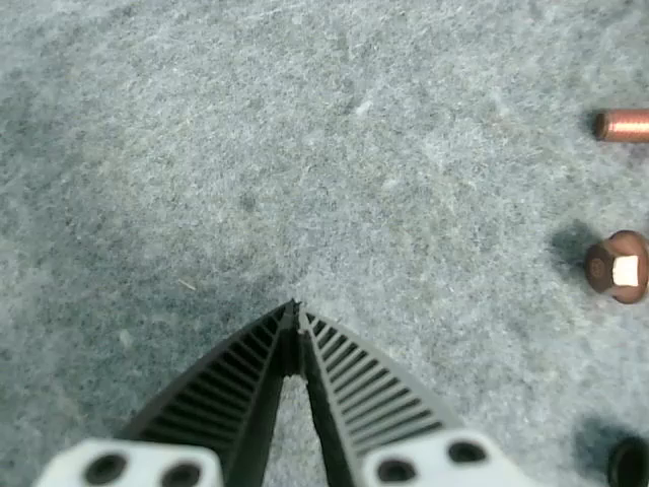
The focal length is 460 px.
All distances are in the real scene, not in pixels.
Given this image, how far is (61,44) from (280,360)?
5.27 inches

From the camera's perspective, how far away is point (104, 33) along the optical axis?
0.157 meters

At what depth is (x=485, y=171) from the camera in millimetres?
139

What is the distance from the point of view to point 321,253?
5.52 inches

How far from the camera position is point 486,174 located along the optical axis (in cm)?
13.9

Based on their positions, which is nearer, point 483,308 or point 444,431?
point 444,431

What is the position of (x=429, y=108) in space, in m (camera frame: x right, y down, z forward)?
(0.033, -0.042, 0.143)

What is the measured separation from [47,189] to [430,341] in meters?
0.132

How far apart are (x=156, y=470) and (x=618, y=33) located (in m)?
0.169

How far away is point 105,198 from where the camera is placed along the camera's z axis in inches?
5.85

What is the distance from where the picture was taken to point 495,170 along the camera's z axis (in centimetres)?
13.9

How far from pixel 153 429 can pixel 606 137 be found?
0.463 ft

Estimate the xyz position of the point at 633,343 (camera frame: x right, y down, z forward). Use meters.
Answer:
(0.087, 0.029, 0.129)

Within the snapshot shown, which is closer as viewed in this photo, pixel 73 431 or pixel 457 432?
pixel 457 432

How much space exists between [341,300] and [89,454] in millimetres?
80

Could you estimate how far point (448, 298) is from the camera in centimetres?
13.5

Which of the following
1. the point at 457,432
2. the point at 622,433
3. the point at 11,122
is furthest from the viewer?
the point at 11,122

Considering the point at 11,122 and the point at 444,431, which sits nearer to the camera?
the point at 444,431

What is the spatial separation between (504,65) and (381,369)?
0.342 ft

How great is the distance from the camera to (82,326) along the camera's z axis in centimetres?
14.3

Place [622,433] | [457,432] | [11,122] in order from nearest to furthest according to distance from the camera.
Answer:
[457,432] < [622,433] < [11,122]

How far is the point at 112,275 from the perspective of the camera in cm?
14.5

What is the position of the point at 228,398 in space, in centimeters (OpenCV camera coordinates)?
(-1.9, 3.1, 9.0)
